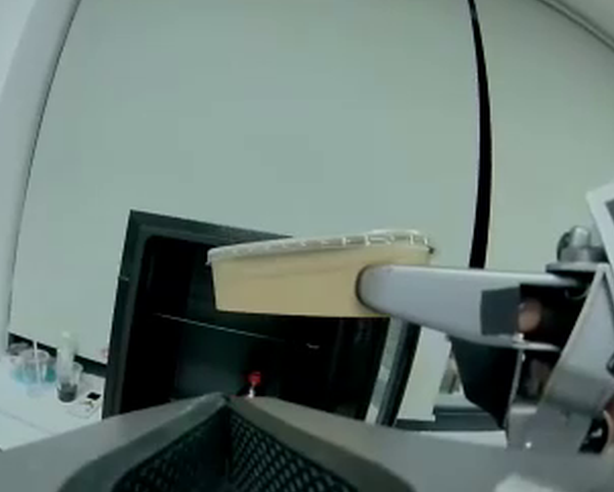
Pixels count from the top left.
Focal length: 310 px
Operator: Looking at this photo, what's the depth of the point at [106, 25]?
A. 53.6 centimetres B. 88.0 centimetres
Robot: B
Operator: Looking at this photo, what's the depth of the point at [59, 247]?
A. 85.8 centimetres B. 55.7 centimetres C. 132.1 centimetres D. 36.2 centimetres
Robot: A
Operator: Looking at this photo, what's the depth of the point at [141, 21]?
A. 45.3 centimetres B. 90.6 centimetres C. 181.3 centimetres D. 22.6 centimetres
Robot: B
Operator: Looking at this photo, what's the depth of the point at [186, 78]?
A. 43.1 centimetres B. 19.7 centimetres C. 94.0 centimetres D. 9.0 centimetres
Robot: C
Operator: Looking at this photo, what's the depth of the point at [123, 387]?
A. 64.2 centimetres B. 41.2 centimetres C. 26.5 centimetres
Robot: B
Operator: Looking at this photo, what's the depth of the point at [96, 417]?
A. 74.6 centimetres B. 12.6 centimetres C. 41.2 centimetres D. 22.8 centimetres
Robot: A
